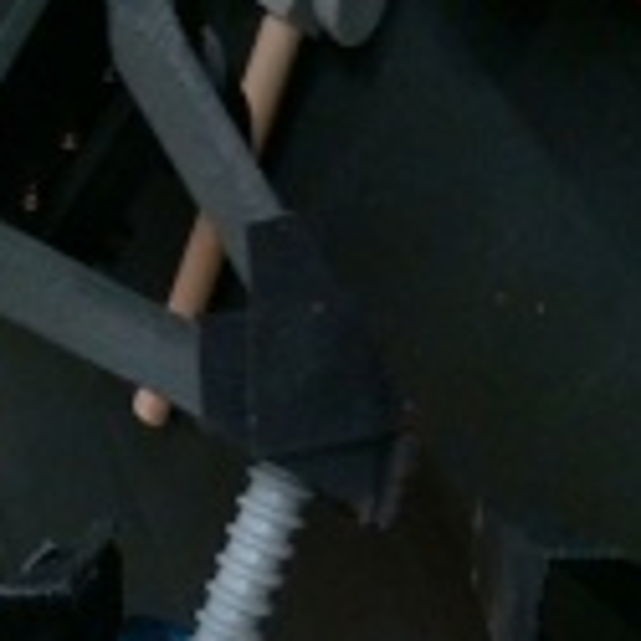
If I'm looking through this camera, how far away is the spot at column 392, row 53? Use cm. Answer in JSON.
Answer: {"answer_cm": 29.6}
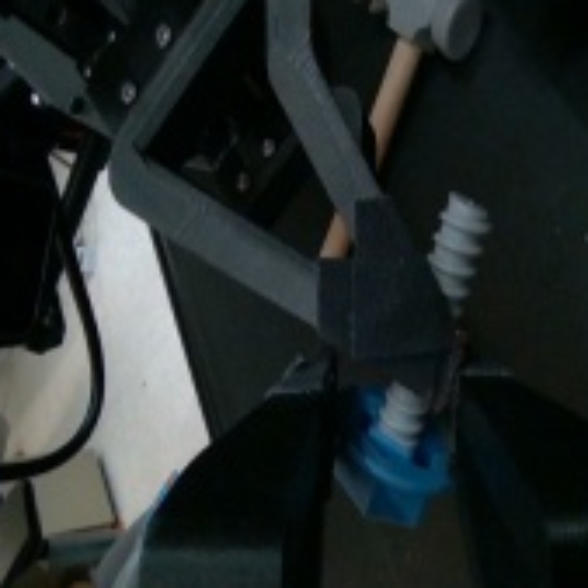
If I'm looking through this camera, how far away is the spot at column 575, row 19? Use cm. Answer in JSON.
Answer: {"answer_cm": 24.6}
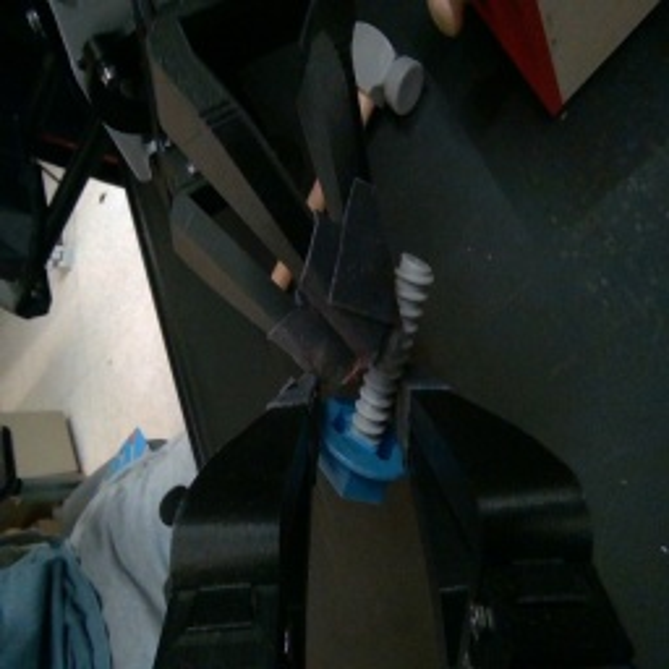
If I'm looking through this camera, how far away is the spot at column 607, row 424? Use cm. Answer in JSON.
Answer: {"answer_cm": 20.7}
